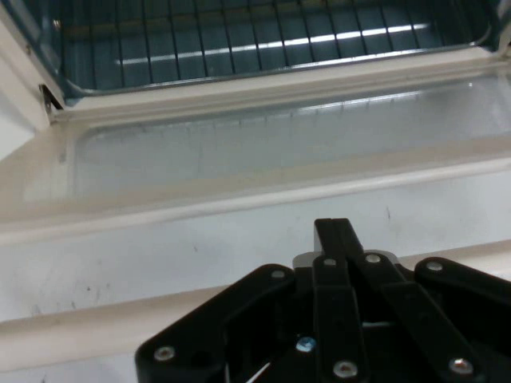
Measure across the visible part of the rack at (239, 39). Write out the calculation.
True span ≈ 35.1 cm
Opposite edges: (62, 45), (461, 45)
Apparent span = 461 - 62 = 399 px
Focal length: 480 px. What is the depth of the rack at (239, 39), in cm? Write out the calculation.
Distance = focal length * true span / apparent span = 480 * 35.1 / 399 = 42.2 cm
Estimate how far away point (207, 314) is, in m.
0.123
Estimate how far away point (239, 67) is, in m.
0.432
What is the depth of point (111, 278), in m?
0.396
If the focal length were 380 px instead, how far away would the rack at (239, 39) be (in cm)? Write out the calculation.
Distance = focal length * true span / apparent span = 380 * 35.1 / 399 = 33.4 cm
